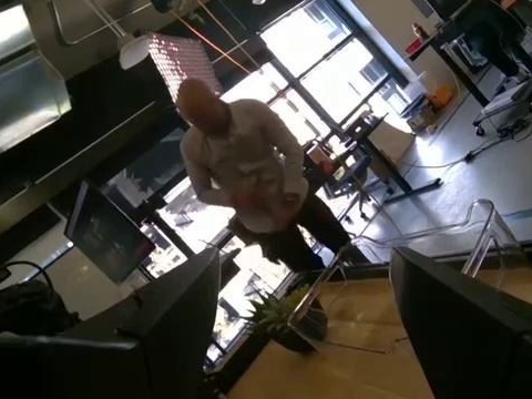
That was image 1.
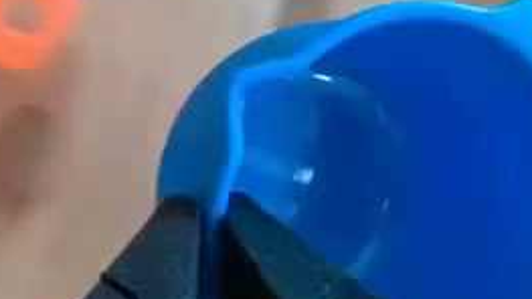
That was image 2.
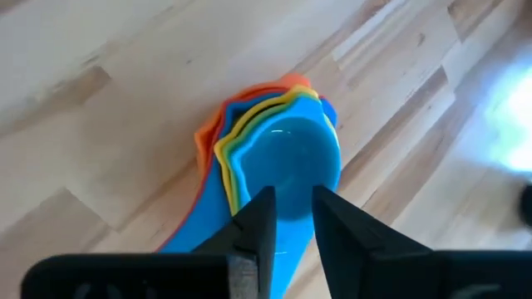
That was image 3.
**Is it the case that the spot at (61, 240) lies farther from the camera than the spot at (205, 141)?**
Yes.

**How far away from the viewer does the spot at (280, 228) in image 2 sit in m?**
0.1 m.

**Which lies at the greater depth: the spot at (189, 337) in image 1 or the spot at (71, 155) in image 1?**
The spot at (71, 155) in image 1.

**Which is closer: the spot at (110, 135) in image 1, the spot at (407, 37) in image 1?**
The spot at (110, 135) in image 1.

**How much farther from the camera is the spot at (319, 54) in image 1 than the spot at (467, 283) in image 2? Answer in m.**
4.5 m.

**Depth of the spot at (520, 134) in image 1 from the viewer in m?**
2.8 m.

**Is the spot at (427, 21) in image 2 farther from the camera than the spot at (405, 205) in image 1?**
No.

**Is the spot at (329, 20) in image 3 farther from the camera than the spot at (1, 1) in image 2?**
Yes.

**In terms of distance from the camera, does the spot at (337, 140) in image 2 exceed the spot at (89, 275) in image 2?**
No.

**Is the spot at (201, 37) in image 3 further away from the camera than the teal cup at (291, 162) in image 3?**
Yes.

